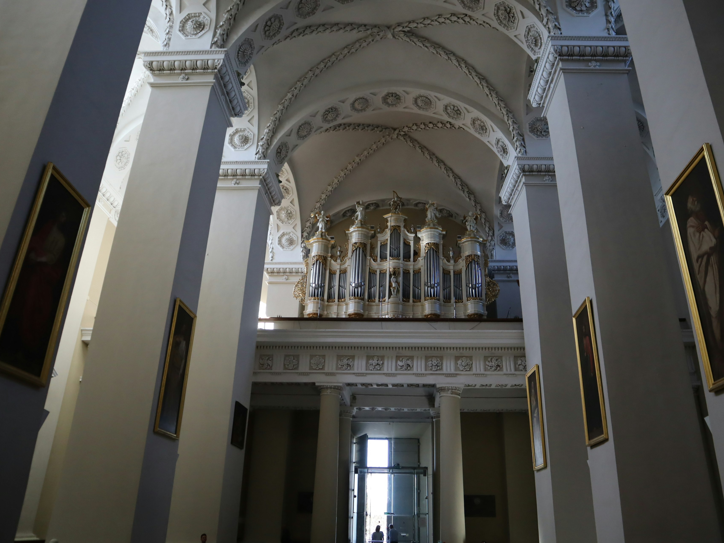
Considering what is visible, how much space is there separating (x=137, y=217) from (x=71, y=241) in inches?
105

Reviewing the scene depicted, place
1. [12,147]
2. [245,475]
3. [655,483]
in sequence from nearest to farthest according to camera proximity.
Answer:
[12,147] → [655,483] → [245,475]

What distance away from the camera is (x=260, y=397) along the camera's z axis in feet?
40.4

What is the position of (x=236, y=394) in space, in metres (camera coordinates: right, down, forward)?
(-2.00, 1.97, 9.31)

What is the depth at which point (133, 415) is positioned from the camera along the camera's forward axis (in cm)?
587

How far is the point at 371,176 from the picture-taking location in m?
16.0

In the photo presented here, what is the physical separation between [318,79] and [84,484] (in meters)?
8.51

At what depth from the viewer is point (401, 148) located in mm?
15142

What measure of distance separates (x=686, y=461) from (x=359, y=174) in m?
12.0

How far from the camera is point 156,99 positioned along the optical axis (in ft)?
25.2

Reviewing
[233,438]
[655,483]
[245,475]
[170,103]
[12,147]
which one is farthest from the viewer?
[245,475]

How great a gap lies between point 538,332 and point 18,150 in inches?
293

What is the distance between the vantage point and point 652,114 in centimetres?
426

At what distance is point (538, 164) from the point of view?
33.0 feet

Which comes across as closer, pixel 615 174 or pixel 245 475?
pixel 615 174

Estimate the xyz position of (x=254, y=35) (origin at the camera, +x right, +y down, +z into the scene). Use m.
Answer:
(-1.61, -3.54, 8.75)

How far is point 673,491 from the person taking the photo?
491 cm

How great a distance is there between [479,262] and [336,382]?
4.59 metres

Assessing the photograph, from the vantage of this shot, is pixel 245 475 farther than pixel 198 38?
Yes

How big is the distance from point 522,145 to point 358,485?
9222mm

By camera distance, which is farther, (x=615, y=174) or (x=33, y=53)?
(x=615, y=174)

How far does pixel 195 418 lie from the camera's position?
8776 mm

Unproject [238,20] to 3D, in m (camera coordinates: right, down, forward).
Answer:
(-1.78, -3.63, 8.44)
